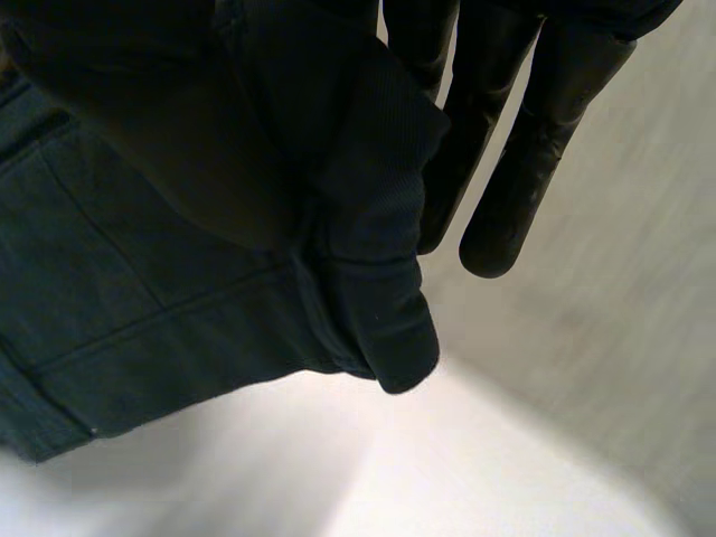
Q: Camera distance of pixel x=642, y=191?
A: around 0.579 metres
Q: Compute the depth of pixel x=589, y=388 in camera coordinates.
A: around 0.628 metres
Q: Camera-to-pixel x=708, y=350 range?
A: around 0.579 metres
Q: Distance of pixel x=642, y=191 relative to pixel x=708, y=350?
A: around 0.229 metres
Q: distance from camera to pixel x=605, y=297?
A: around 0.607 metres
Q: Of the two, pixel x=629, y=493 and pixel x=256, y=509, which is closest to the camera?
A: pixel x=256, y=509
